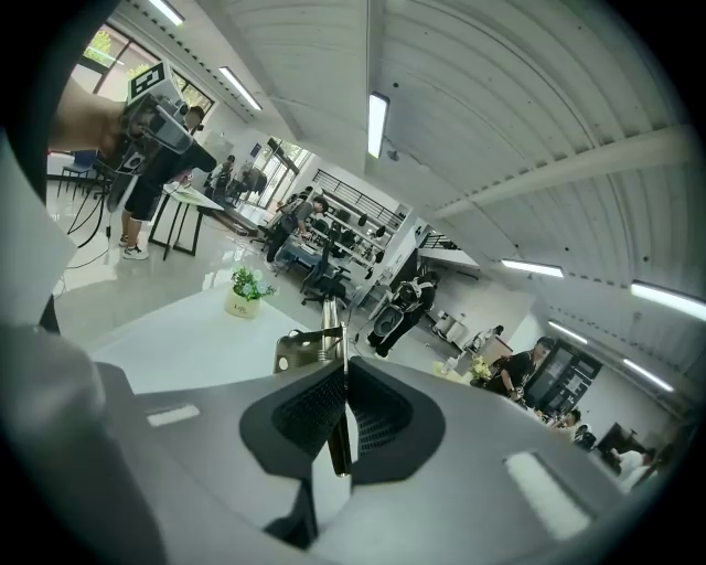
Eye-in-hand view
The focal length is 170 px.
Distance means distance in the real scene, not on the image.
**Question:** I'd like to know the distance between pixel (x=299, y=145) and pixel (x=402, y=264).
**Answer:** Approx. 476.0 centimeters

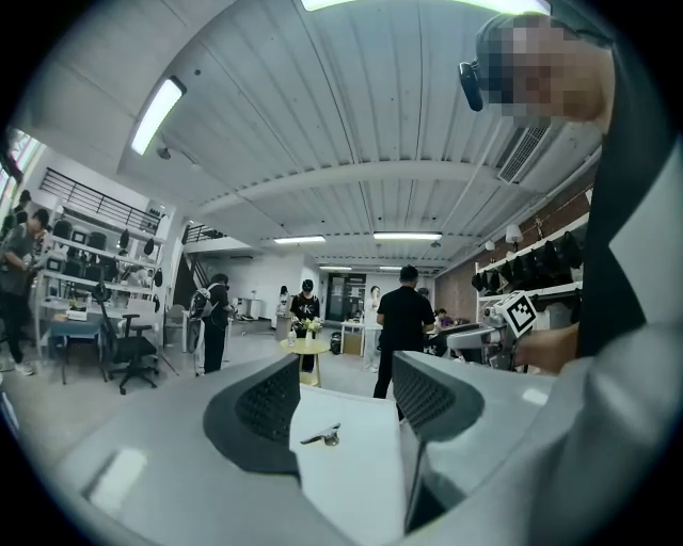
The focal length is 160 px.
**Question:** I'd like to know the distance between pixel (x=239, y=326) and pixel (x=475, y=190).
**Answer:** Approx. 586.9 centimeters

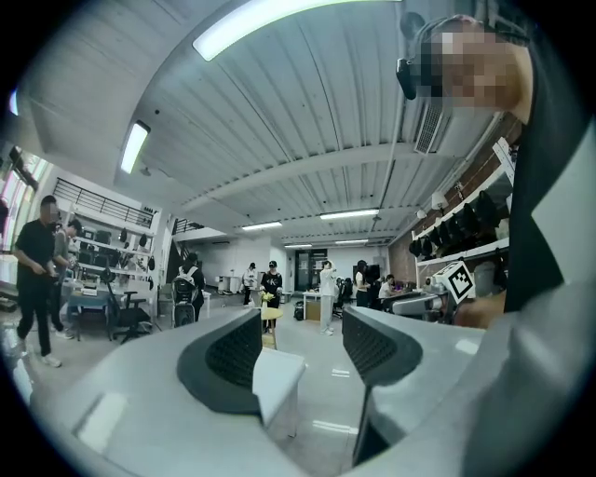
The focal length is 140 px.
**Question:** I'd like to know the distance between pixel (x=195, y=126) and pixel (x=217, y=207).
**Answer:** Approx. 234.4 centimeters

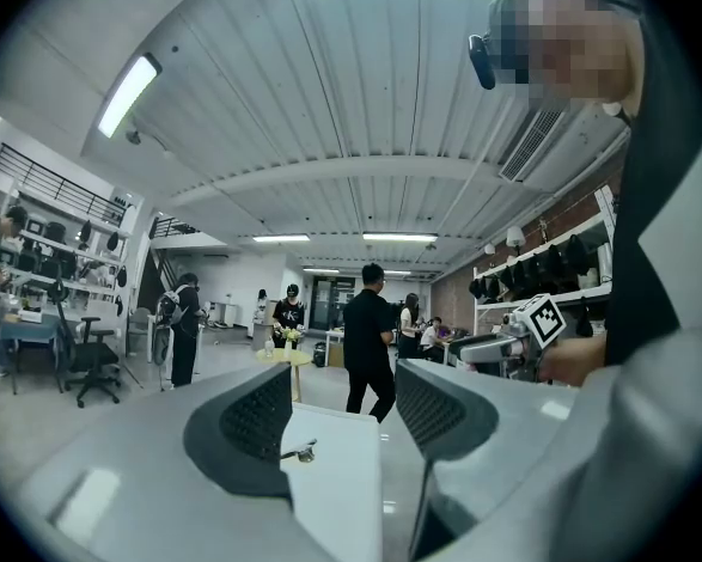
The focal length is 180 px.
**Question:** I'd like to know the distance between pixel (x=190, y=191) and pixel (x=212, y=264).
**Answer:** Approx. 288.6 centimeters

